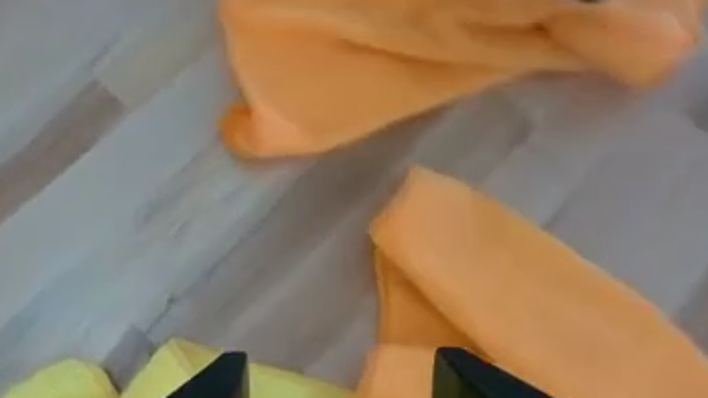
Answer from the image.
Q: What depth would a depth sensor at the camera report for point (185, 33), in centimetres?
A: approx. 40.2 centimetres
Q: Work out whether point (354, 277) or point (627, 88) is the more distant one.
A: point (627, 88)
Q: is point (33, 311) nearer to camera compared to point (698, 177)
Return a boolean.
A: true
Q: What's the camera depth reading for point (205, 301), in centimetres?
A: approx. 35.1 centimetres
